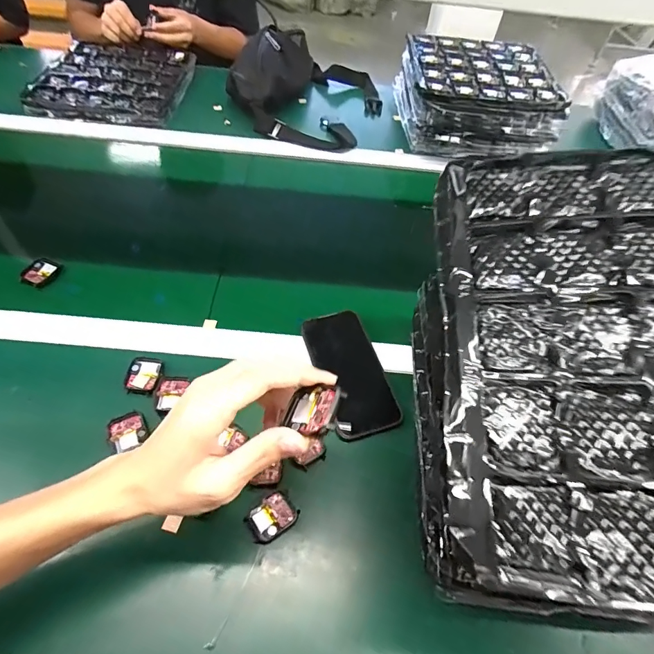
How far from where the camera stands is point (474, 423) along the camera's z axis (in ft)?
0.82

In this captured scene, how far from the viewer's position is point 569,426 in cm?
24.8

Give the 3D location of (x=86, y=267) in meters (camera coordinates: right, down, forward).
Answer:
(-0.354, -0.087, 0.625)

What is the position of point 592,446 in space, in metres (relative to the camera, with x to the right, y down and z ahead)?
(0.154, 0.069, 0.246)

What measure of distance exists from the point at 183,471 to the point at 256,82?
2.478 feet

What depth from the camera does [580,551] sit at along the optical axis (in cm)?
22.4

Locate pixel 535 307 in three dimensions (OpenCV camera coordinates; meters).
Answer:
(0.132, -0.012, 0.271)

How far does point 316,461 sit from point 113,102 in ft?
2.55

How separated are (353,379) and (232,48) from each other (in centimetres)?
100.5

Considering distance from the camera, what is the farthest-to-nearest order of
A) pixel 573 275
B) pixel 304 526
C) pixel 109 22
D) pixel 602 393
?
pixel 109 22, pixel 304 526, pixel 573 275, pixel 602 393

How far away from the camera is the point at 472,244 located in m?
0.30

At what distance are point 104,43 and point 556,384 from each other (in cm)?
113.3

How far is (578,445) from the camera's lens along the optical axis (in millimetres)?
247

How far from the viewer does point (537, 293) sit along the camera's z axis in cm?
27.5

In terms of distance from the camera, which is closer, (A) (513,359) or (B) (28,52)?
(A) (513,359)

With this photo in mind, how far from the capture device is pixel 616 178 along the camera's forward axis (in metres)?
0.31

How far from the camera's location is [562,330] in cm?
26.2

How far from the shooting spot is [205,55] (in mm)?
1073

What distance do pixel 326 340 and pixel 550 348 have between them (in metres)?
0.29

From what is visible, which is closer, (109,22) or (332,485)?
(332,485)

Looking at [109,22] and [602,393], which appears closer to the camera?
[602,393]

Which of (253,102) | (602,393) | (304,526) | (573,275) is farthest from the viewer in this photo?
(253,102)

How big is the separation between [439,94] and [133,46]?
0.70m
